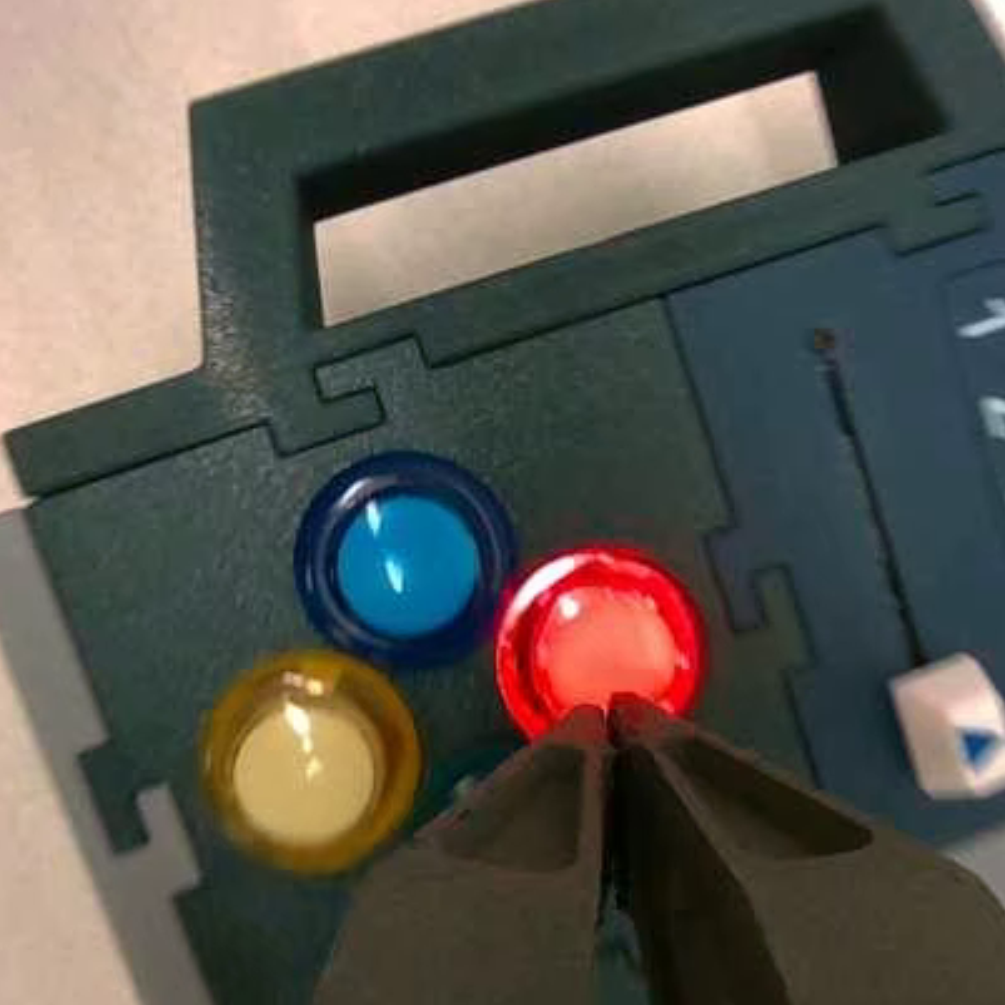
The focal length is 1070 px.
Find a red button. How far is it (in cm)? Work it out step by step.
Position in the image: (602, 625)
Edges: (497, 651), (698, 620)
Apparent size = sqrt((698 - 497)**2 + (651 - 620)**2) = 203 px
Actual size ~ 3.1 cm
Distance = focal length * actual size / apparent size = 1070 * 3.1 / 203 = 16.3 cm
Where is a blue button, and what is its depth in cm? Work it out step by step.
Position in the image: (409, 550)
Edges: (344, 533), (471, 597)
Apparent size = sqrt((471 - 344)**2 + (597 - 533)**2) = 142 px
Actual size ~ 2.1 cm
Distance = focal length * actual size / apparent size = 1070 * 2.1 / 142 = 15.8 cm
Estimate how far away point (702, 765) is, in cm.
11.4
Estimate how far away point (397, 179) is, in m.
0.171
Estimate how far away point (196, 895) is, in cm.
16.3
